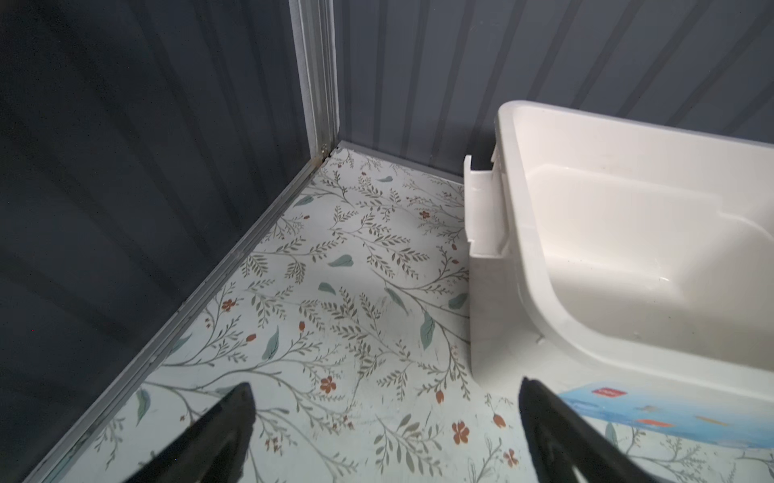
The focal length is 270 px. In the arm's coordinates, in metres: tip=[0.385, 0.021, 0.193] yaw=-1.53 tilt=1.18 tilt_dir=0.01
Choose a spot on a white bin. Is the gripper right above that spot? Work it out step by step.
White bin: at (619, 217)
Going straight down, the gripper lands at: (367, 455)
Offset right in the image ≈ 0.291 m
Offset up in the image ≈ 0.206 m
Image right, in the arm's axes = (cos(yaw), sin(yaw)) = (cos(-1.53), sin(-1.53)) = (0.041, -0.999)
Image up, in the arm's axes = (-sin(yaw), cos(yaw)) = (0.999, 0.041)
Move = offset right × image right + offset up × image up = 0.291 × (0.041, -0.999) + 0.206 × (0.999, 0.041) = (0.218, -0.282) m
New position = tip + move = (0.385, 0.021) + (0.218, -0.282) = (0.603, -0.261) m
Length of the move = √(0.218² + (-0.282)²) = 0.356 m
Lined up (within 0.02 m)? 0.356 ≥ 0.02, so no
